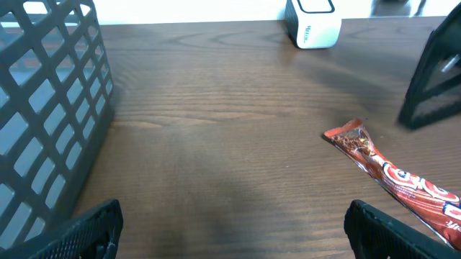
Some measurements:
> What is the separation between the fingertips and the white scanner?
44 cm
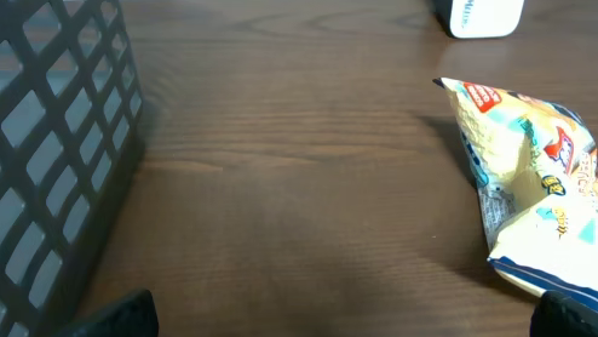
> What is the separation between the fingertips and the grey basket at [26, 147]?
16 cm
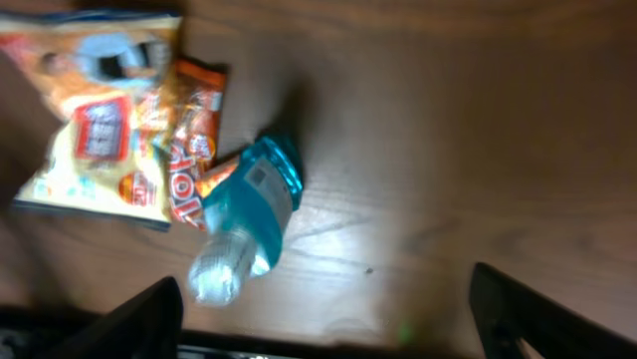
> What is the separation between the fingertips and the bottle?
14 cm
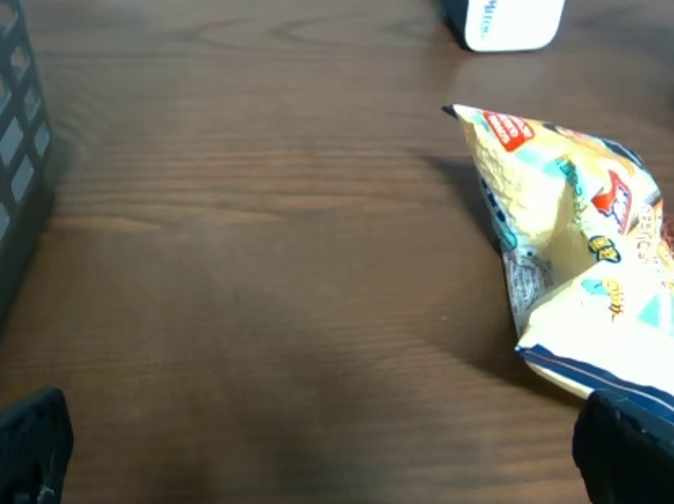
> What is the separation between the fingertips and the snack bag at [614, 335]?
14 cm
